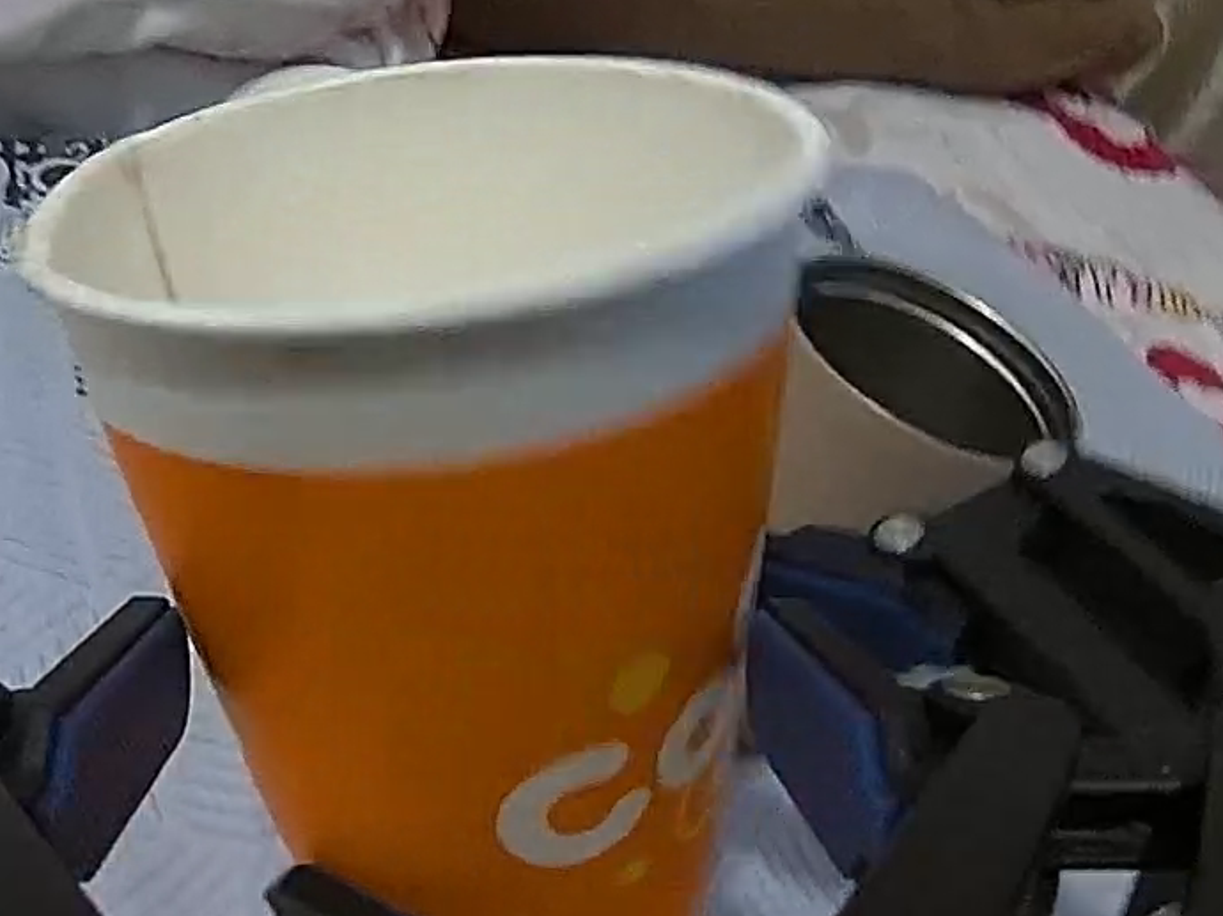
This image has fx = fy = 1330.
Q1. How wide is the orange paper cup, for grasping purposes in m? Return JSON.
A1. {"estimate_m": 0.063}

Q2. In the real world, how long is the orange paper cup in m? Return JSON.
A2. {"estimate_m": 0.095}

